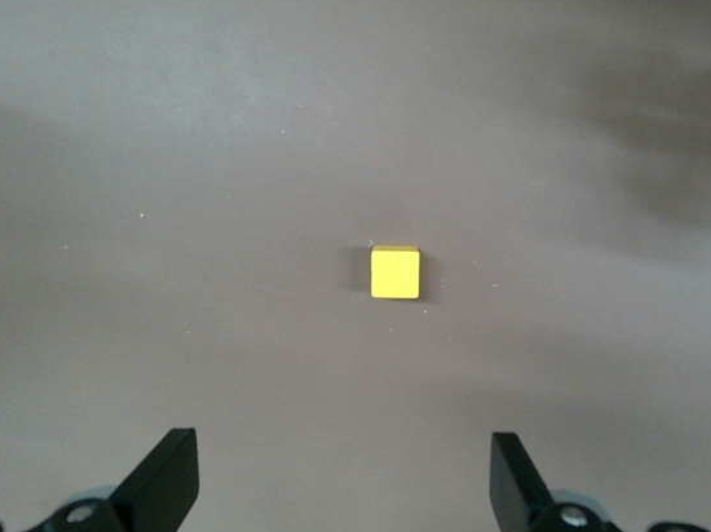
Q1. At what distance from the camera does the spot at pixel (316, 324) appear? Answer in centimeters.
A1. 58.9

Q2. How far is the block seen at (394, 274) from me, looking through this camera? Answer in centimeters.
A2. 52.0

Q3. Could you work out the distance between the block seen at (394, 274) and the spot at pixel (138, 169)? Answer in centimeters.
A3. 31.7

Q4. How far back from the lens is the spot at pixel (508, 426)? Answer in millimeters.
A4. 584

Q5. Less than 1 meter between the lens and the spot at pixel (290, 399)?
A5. yes

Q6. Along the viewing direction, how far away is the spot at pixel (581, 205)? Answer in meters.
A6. 0.534

